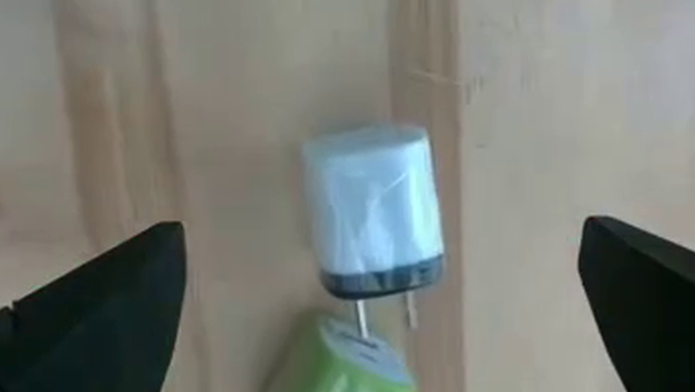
Input: If I drew a straight line from the point at (328, 83) to the point at (258, 17), how long would it be? (Unit: inches) Roughly is fine. Tell me briefly.
Output: Around 1 in.
Input: Guess how far the point at (406, 298) is from the lens. (Unit: inches) Roughly is fine. Tell me briefly.
Output: It's roughly 7 in from the lens.
Input: Quick one: depth of the point at (663, 268)? (Unit: inches) Roughly is fine. Tell me briefly.
Output: Approximately 3 in.
Input: Depth to the white plug charger located at (374, 212), please. (Unit: inches) Roughly is fine. Tell me briefly.
Output: Approximately 6 in.
Input: Estimate the distance from the camera to the point at (370, 314). (Unit: inches) Roughly is fine. Tell me briefly.
Output: 7 in or so.
Input: From the camera, how far is the point at (290, 129)? (Unit: inches) Roughly is fine. Tell me briefly.
Output: It's roughly 7 in from the lens.
